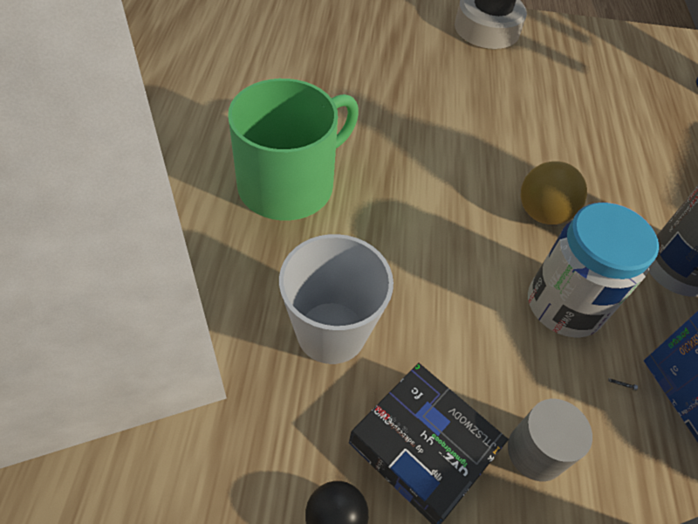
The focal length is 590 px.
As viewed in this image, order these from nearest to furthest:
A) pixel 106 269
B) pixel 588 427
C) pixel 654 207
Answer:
1. pixel 106 269
2. pixel 588 427
3. pixel 654 207

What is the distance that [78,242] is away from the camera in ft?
0.81

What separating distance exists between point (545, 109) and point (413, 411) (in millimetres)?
394

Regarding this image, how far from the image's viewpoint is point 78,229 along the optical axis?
9.51 inches

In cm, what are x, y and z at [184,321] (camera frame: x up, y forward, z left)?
(-3.3, 32.5, 9.1)

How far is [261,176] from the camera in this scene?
0.48 metres

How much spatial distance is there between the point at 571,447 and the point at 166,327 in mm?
261

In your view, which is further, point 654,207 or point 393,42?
point 393,42

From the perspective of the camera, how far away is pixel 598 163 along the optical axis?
1.946 ft

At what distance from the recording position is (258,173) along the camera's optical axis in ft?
1.57

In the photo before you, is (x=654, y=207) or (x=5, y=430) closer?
(x=5, y=430)

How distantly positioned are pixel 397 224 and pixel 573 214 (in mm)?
153

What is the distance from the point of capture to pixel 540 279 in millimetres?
461

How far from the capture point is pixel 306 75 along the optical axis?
0.64 metres

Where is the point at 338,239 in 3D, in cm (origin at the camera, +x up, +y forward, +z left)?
(1.6, 42.3, 0.7)

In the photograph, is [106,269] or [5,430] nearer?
[106,269]

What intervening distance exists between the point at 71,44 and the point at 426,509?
1.075 feet

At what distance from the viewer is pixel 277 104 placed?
0.52m

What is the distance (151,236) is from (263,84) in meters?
0.28

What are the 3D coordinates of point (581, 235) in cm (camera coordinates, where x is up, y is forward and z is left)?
(1.8, 40.7, -16.1)

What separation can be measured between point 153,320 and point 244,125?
0.26 m

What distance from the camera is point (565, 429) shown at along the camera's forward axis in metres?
0.38

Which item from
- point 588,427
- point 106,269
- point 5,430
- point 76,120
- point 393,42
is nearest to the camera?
point 76,120
